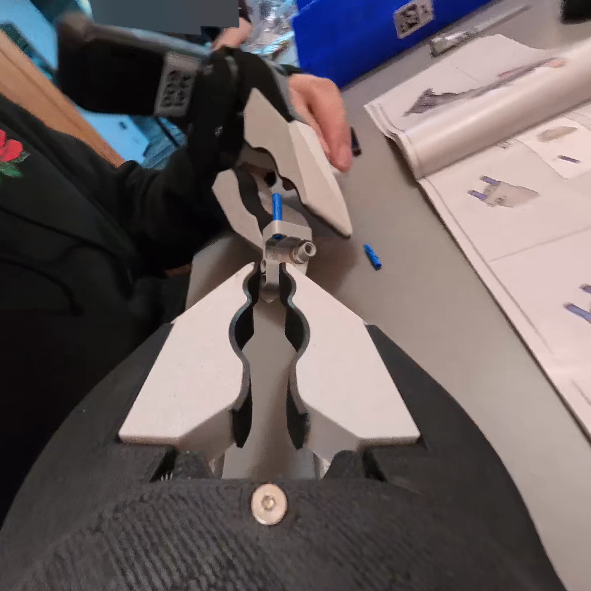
Next, the distance between pixel (319, 196) and pixel (585, 316).
a) 13 cm
b) 26 cm
=> a)
Tell me the distance from the camera to pixel (585, 164).
a) 12 cm
b) 19 cm
=> b)
How far into the scene is pixel (39, 505), counting from the camera?
a) 5 cm
b) 10 cm
c) 19 cm
d) 2 cm
=> a)
